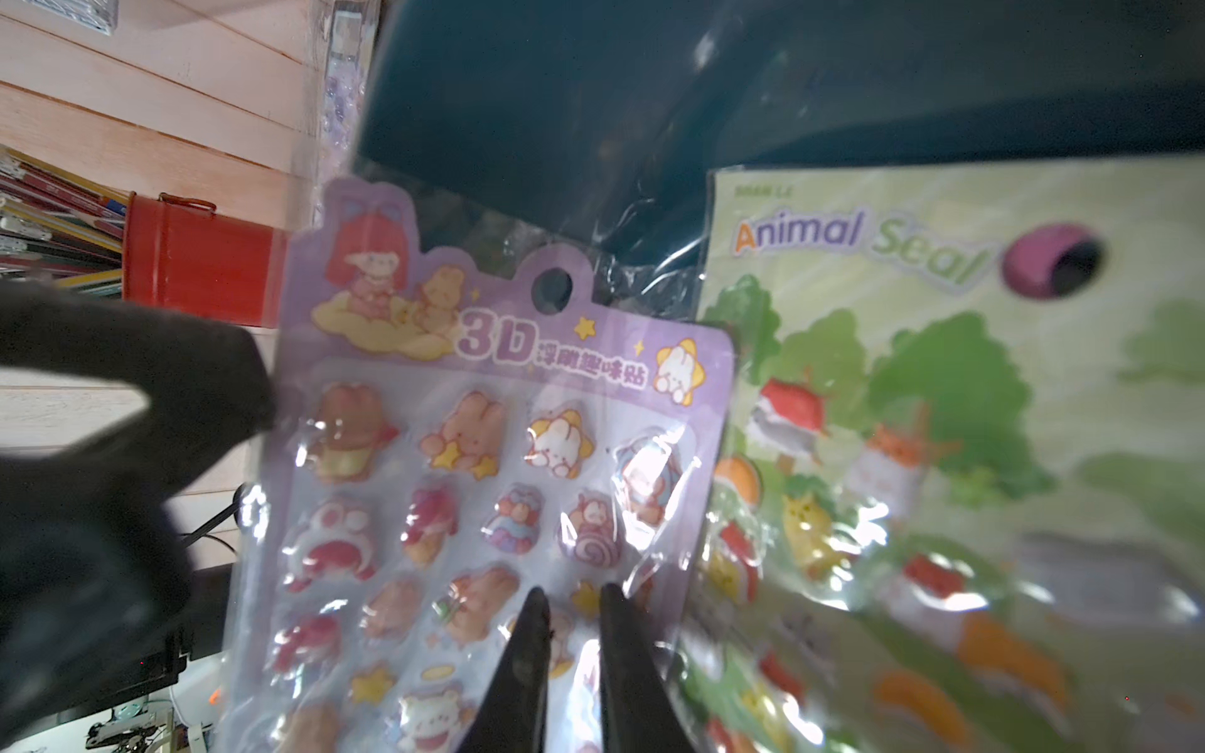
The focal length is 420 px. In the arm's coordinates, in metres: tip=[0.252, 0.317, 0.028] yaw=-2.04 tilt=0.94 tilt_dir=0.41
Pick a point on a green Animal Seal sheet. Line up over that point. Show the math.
Green Animal Seal sheet: pixel (947, 393)
Where the gripper would land: (581, 611)
Offset right in the picture ≈ 0.065 m
Offset up in the picture ≈ 0.045 m
Picture right, in the arm's axes = (cos(yaw), sin(yaw)) = (cos(-2.04), sin(-2.04)) = (-0.452, -0.892)
Picture up, in the arm's axes = (-sin(yaw), cos(yaw)) = (0.892, -0.452)
Move = offset right * picture right + offset up * picture up = 0.065 * (-0.452, -0.892) + 0.045 * (0.892, -0.452) = (0.011, -0.078) m
New position = tip + move = (0.252, 0.317) + (0.011, -0.078) = (0.263, 0.239) m
Distance to move = sqrt(0.011^2 + (-0.078)^2) = 0.079 m
Lined up before the move (within 0.02 m)? 0.079 >= 0.02, so no
